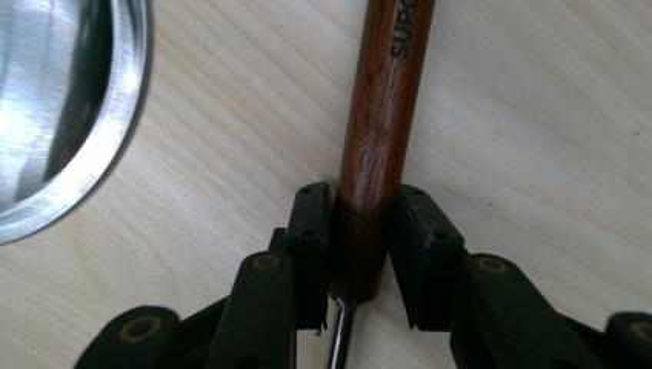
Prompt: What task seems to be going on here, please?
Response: The gripper seems to be grasping or moving a utensil by its handle.

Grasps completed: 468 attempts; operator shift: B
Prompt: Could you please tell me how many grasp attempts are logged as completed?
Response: 468 attempts

Prompt: How far is the surface at x=459, y=331 from the wooden ladle handle at x=380, y=146, in centimetres? Leave out the unit.
Response: 4.2

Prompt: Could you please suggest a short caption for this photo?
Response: Gripper holding a wooden-handled utensil

Prompt: distance between the surface at x=113, y=119 and the surface at x=245, y=62, in centimetres? Leave out the unit.
Response: 4.6

Prompt: checking depth order, the surface at x=172, y=286 or the surface at x=459, y=331 nearer the camera?
Response: surface at x=459, y=331

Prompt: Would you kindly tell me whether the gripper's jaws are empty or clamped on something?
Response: Clamped on something

